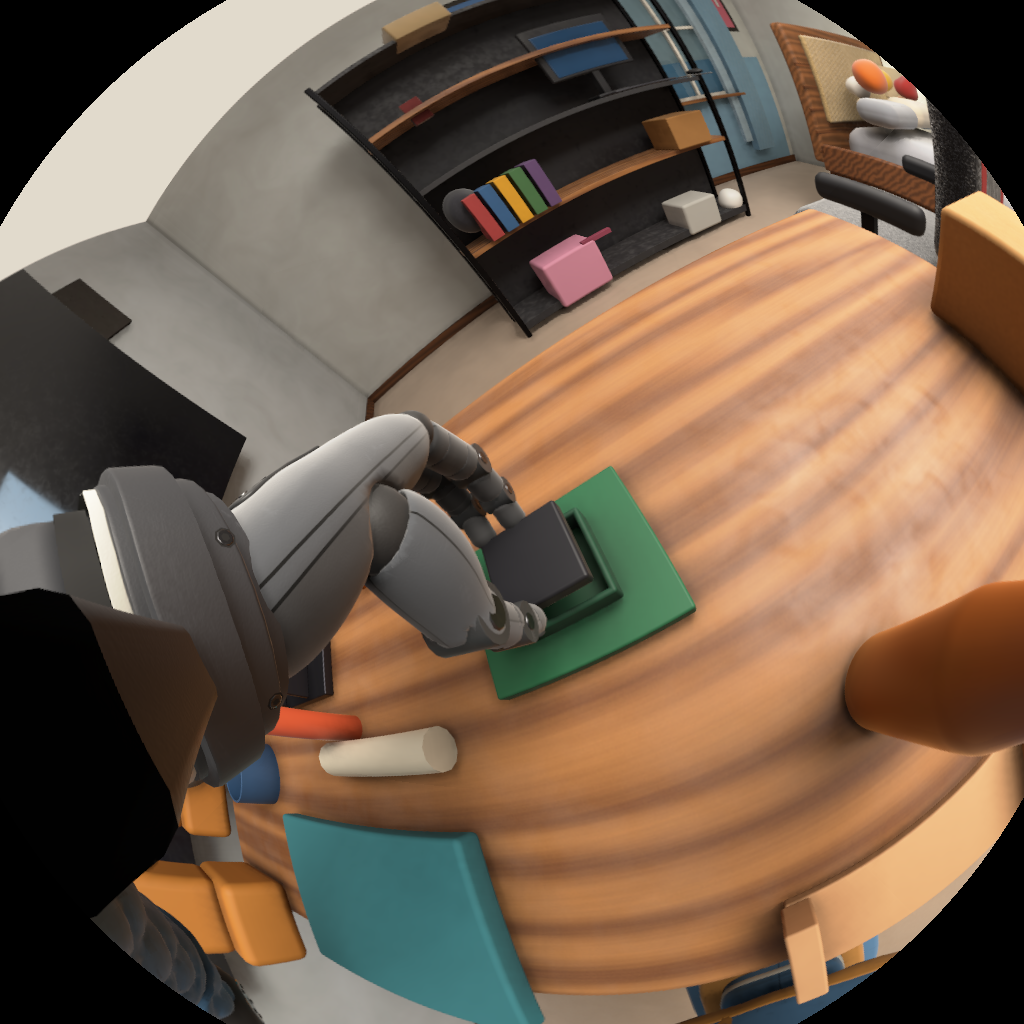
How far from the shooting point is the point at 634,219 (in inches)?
66.80

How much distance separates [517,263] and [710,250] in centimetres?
121.5

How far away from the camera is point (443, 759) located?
0.192 m

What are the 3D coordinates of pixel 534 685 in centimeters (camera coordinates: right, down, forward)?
(1.3, 10.2, 19.1)

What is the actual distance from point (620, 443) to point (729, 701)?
18.6 centimetres

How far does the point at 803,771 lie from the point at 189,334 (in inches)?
98.59

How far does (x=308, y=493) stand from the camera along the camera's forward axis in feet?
0.215

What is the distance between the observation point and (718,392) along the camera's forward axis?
0.715 ft

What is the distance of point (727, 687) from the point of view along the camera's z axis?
0.144 metres

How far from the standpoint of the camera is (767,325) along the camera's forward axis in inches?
8.36

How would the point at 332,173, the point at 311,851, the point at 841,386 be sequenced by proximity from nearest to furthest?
the point at 841,386 < the point at 311,851 < the point at 332,173

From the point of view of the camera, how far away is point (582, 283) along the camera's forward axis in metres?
1.702

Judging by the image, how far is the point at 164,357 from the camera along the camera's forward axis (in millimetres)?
1015

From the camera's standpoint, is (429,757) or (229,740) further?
(429,757)

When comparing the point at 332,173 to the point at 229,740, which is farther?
the point at 332,173

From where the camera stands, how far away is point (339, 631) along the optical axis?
335mm

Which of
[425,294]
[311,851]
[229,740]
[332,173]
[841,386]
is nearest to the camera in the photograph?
[229,740]

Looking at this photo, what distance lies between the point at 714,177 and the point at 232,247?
3927 mm

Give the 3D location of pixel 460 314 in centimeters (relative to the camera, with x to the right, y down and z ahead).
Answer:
(-40.6, -155.7, 246.9)

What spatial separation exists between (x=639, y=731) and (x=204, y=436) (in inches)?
63.65

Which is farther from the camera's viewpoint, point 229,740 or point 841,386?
point 841,386

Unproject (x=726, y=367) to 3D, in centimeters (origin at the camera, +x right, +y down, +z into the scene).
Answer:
(16.5, -11.1, 22.2)

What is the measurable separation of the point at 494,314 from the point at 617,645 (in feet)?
8.858
